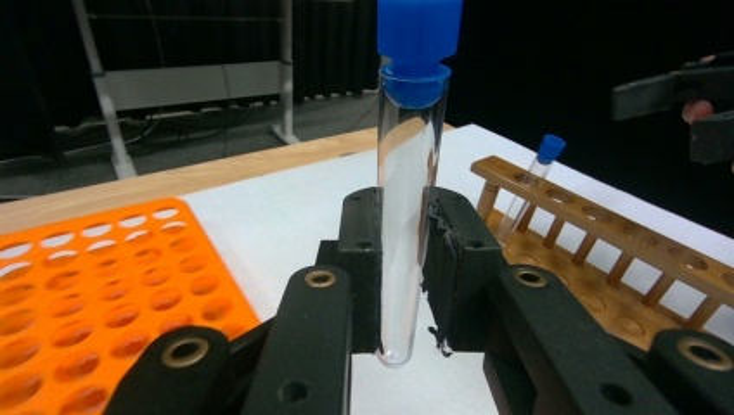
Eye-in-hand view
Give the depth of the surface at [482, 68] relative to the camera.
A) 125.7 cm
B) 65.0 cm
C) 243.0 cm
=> A) 125.7 cm
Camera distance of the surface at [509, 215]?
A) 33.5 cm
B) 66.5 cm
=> A) 33.5 cm
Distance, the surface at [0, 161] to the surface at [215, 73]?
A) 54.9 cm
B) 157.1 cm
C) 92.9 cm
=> C) 92.9 cm
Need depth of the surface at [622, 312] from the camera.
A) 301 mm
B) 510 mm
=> A) 301 mm
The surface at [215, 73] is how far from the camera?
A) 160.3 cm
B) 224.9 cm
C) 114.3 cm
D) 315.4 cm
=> A) 160.3 cm
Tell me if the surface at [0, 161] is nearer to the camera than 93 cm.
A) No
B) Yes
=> A) No
